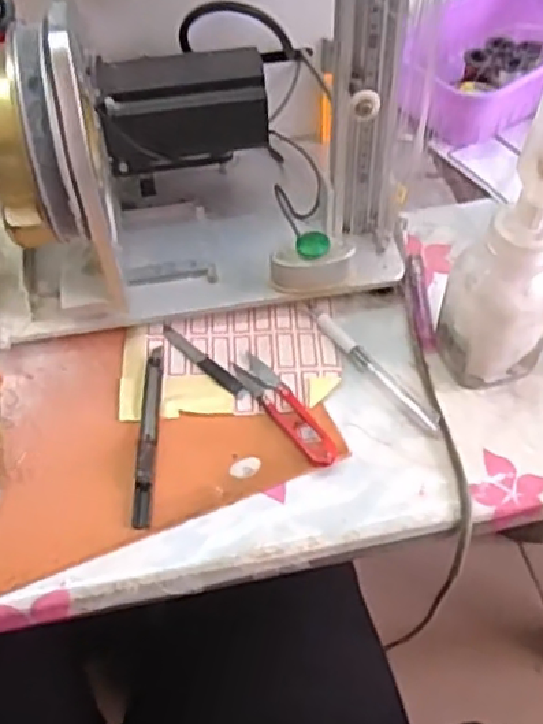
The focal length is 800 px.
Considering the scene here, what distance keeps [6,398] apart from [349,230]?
27.1cm

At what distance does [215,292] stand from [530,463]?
243 mm

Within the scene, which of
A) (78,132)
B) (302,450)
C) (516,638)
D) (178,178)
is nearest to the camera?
(78,132)

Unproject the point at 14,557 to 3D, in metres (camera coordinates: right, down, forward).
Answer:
(-0.151, 0.116, 0.467)

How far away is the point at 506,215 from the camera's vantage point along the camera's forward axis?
1.493 feet

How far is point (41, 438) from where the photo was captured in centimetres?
51.6

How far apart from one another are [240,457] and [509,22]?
18.32 inches

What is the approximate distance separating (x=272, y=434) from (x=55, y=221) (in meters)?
0.19

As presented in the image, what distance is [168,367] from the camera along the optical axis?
1.803ft

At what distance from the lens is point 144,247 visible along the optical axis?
1.963ft

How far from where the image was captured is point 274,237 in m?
0.59

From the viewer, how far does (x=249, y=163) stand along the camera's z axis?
65.6 cm

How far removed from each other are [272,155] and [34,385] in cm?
26.2

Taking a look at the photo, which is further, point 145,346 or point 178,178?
point 178,178

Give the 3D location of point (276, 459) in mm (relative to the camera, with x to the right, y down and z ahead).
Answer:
(4, 62, 506)

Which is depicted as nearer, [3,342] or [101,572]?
[101,572]

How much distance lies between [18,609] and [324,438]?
0.21 metres

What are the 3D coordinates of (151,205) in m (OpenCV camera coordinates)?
(-0.094, -0.121, 0.636)

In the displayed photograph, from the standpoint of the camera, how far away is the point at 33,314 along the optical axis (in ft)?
1.83

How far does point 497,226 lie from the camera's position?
458 millimetres

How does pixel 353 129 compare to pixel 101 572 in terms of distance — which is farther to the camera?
pixel 353 129

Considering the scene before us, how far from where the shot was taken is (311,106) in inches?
25.07

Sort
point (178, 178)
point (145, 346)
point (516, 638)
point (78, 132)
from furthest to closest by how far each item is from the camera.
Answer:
point (516, 638), point (178, 178), point (145, 346), point (78, 132)
